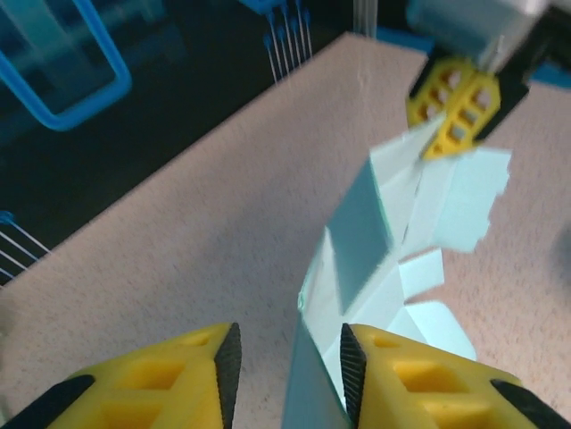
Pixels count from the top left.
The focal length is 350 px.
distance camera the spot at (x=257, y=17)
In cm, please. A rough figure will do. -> 60 cm.
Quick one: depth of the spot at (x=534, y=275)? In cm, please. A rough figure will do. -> 38 cm.
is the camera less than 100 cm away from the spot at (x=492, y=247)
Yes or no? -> Yes.
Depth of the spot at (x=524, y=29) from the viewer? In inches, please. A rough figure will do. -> 4 in.
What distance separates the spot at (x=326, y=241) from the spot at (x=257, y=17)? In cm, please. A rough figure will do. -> 59 cm.
